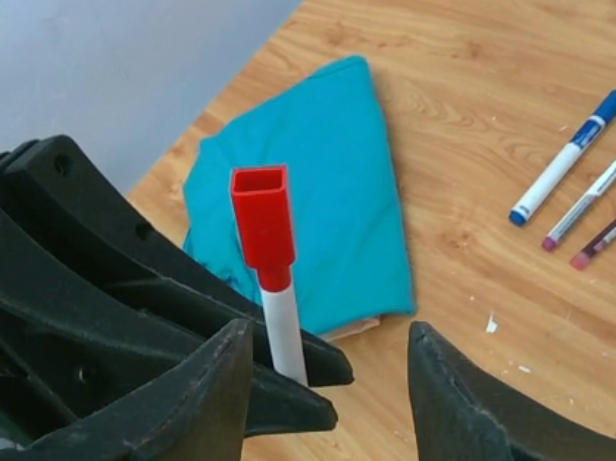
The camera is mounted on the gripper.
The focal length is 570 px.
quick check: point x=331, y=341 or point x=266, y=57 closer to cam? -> point x=331, y=341
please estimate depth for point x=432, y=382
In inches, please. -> 4.3 in
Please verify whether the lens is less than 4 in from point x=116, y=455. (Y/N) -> Y
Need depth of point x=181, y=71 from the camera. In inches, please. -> 30.4 in
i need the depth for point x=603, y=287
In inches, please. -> 15.8 in
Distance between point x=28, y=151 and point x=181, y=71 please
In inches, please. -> 24.6 in
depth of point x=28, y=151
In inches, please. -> 7.1 in
